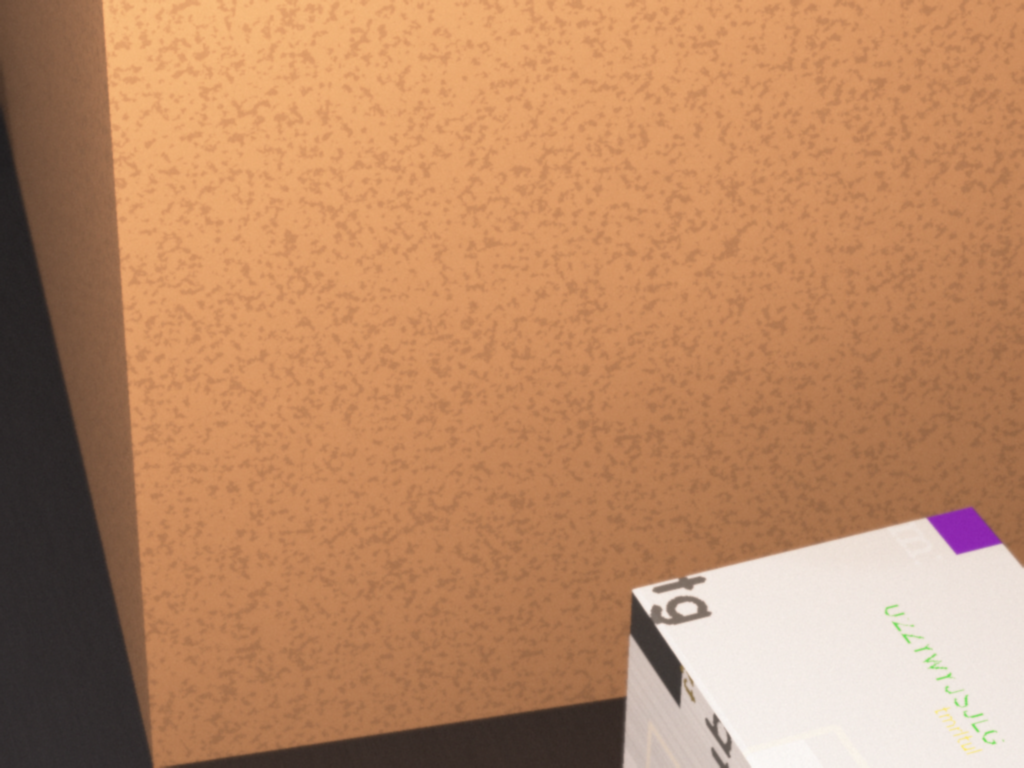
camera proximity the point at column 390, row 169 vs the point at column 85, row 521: The point at column 390, row 169
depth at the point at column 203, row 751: 61.5 centimeters
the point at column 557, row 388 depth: 58.6 centimeters
